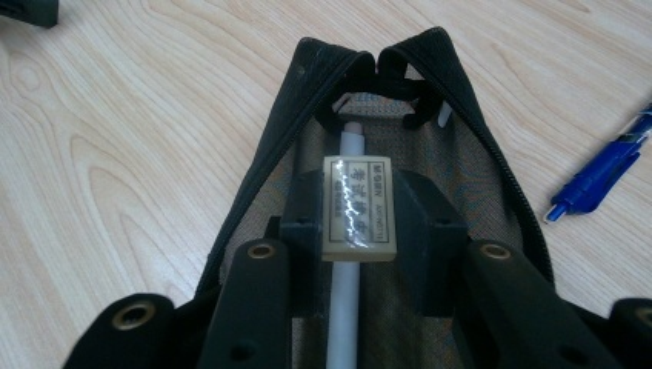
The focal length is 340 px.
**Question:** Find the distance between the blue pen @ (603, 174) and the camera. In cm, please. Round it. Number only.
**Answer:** 16

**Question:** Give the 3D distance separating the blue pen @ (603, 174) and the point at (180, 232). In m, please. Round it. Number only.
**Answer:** 0.21

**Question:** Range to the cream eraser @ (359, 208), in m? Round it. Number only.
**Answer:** 0.10

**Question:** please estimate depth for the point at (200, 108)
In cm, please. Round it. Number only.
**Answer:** 20

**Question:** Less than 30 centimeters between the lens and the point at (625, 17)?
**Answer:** yes

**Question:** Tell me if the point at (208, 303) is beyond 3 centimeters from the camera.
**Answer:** yes

